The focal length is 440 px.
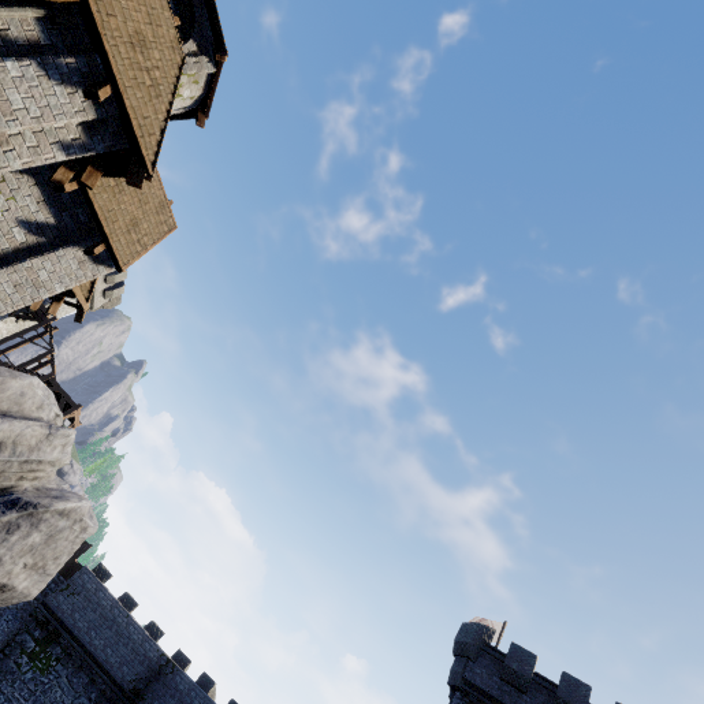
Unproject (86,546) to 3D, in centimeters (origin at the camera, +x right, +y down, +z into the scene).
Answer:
(-1734, 1272, 2961)

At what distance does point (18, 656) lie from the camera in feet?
85.3

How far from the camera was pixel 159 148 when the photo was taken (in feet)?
31.2

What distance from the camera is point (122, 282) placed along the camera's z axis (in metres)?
42.1

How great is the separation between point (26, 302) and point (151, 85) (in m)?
5.83

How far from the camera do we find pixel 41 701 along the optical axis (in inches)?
1009

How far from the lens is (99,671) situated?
26.9 meters

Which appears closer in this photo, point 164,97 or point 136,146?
point 136,146

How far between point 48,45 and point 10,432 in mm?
6542

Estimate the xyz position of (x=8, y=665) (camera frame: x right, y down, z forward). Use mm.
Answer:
(-19311, 17664, 25681)

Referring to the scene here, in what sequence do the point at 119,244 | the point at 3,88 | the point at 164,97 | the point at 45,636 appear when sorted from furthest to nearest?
1. the point at 45,636
2. the point at 119,244
3. the point at 164,97
4. the point at 3,88

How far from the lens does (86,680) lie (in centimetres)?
2684

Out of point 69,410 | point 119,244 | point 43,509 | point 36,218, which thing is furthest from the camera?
point 69,410

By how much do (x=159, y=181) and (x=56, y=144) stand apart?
6513 mm

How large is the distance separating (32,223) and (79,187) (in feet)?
4.53

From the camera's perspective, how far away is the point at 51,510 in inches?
270

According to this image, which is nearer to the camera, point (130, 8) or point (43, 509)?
point (43, 509)

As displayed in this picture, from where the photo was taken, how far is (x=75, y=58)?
311 inches

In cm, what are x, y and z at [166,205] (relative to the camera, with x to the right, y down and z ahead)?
(-606, -482, 1464)

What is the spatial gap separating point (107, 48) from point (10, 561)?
28.2ft

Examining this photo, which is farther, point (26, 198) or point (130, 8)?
point (26, 198)

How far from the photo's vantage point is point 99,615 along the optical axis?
1103 inches

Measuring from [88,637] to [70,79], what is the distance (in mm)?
31389
